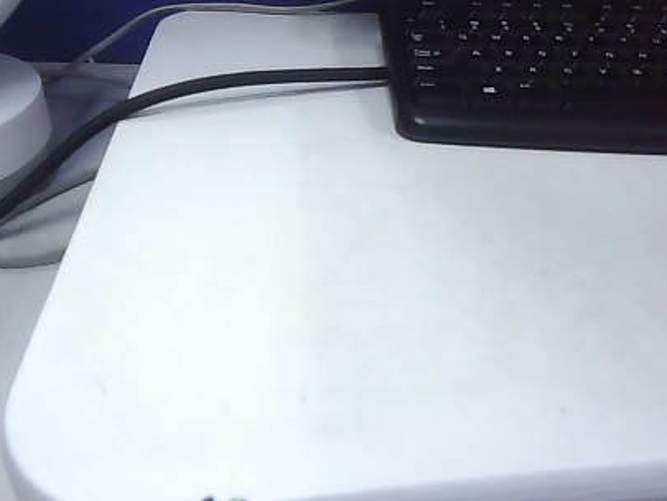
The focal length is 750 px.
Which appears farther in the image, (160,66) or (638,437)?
(160,66)

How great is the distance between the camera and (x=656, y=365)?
0.261m

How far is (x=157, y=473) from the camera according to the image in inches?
8.32

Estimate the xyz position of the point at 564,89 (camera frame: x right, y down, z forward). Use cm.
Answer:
(12.3, -8.6, 40.2)

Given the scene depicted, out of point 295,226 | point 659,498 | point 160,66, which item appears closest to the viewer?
point 659,498

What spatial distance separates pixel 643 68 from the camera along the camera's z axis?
423mm

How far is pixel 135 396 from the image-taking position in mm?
234

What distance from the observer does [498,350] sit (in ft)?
0.862

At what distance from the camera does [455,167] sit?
0.372 metres

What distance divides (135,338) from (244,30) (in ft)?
1.079

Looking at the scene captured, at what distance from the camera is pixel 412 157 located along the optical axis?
1.240 feet

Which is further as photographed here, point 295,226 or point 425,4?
point 425,4

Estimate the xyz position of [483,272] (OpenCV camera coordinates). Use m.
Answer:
(0.059, 0.009, 0.299)

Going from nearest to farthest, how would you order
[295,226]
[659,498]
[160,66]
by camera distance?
[659,498] < [295,226] < [160,66]

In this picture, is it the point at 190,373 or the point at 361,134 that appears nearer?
the point at 190,373

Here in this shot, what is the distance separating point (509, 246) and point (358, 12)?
1.122ft

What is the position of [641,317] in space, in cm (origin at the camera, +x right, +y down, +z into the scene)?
(11.2, 2.4, 28.2)

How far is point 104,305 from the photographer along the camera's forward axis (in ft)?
0.882

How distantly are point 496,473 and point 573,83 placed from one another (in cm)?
25.5

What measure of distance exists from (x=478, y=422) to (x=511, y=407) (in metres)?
0.013

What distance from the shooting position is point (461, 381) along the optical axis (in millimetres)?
249

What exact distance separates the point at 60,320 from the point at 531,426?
160mm

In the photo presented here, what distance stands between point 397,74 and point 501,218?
12.5 cm
